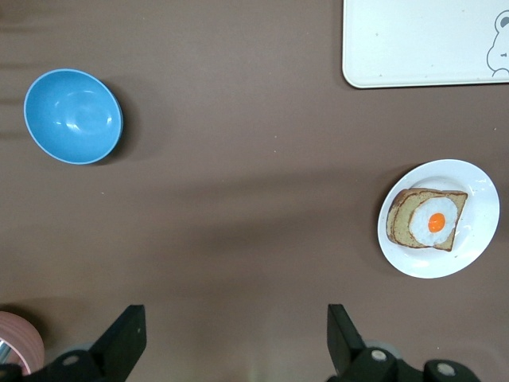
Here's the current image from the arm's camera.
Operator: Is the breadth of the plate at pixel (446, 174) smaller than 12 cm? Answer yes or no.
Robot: no
